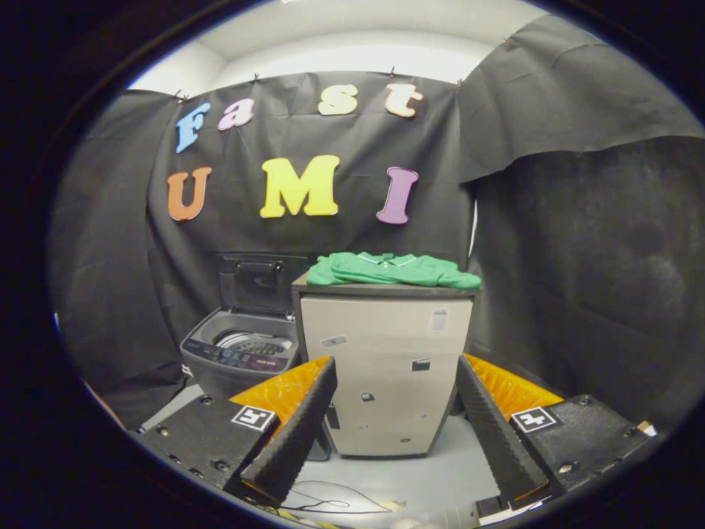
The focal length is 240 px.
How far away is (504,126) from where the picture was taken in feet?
1.600

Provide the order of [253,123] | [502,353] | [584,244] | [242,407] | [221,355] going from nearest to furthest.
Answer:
[242,407] < [584,244] < [221,355] < [502,353] < [253,123]

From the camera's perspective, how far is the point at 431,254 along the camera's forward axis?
3.353 ft

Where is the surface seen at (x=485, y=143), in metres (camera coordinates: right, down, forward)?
(0.437, -0.497, 0.625)

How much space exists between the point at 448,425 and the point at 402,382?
0.729 meters

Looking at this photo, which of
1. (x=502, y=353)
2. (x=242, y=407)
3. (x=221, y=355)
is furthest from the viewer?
(x=502, y=353)

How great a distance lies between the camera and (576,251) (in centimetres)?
39.6

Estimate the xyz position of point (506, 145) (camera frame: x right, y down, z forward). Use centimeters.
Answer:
(43.1, -41.9, 50.3)

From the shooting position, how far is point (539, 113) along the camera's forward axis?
0.329 metres

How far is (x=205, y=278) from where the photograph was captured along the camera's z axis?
109.0 centimetres

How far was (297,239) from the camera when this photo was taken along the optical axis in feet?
3.430

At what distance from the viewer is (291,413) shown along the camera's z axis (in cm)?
8.6

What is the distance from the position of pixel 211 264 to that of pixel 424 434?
4.126 feet

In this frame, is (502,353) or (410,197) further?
(410,197)

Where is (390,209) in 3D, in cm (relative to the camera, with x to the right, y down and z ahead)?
(16.0, -27.8, 101.2)

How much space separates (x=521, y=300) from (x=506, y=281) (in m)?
0.113

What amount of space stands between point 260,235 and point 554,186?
3.766 feet

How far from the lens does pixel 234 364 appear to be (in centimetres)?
49.0

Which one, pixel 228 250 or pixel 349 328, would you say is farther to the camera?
pixel 228 250

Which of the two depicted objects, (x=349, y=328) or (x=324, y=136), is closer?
(x=349, y=328)

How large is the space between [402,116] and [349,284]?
0.957 m

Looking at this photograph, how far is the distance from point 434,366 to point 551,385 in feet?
1.511

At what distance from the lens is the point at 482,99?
57.5cm
